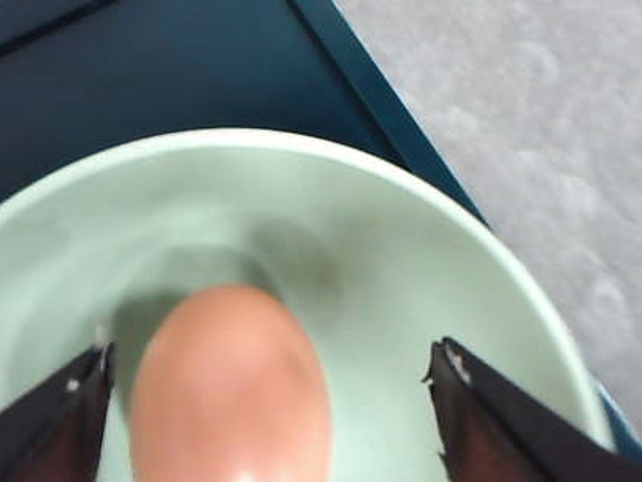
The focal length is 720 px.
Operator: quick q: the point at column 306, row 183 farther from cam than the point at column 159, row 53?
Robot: No.
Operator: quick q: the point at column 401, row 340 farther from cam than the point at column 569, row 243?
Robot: No.
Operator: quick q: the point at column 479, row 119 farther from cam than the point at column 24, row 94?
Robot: Yes.
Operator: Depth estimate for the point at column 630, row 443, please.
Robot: 204 millimetres.
